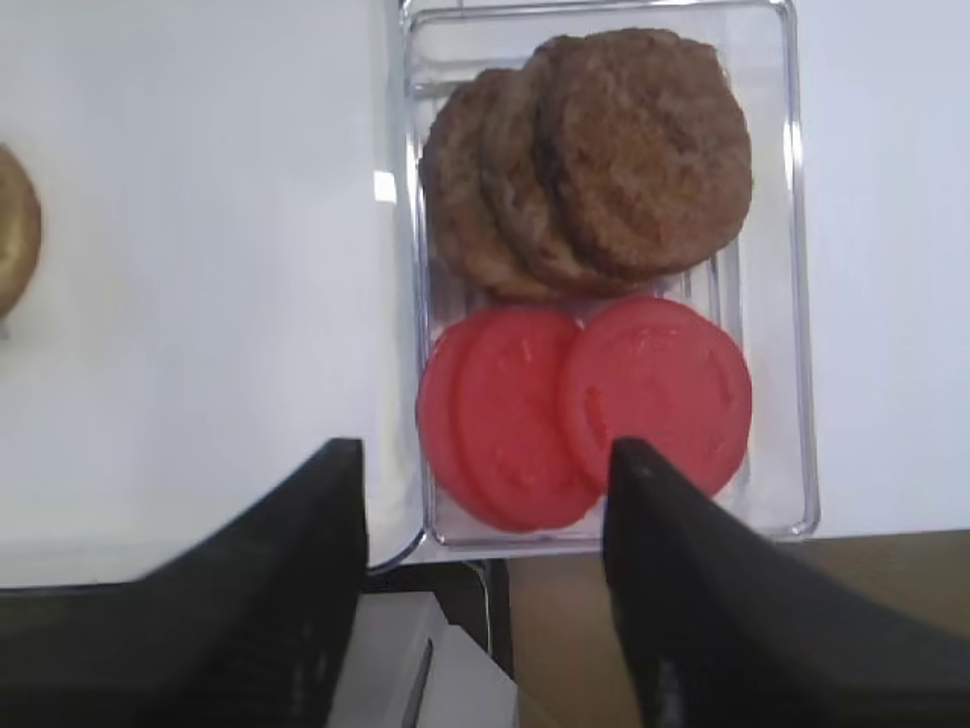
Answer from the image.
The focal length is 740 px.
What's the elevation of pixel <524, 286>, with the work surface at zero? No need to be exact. 0.04 metres
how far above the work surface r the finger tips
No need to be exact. 0.18 metres
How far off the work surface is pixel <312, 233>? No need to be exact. 0.00 metres
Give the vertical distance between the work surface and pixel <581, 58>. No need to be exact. 0.06 metres
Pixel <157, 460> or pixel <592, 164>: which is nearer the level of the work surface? pixel <157, 460>
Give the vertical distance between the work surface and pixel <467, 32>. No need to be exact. 0.02 metres
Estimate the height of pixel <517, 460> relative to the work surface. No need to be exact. 0.05 metres
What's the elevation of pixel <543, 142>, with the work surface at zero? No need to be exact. 0.06 metres
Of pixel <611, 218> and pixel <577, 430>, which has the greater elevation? pixel <611, 218>
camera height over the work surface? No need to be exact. 0.30 metres
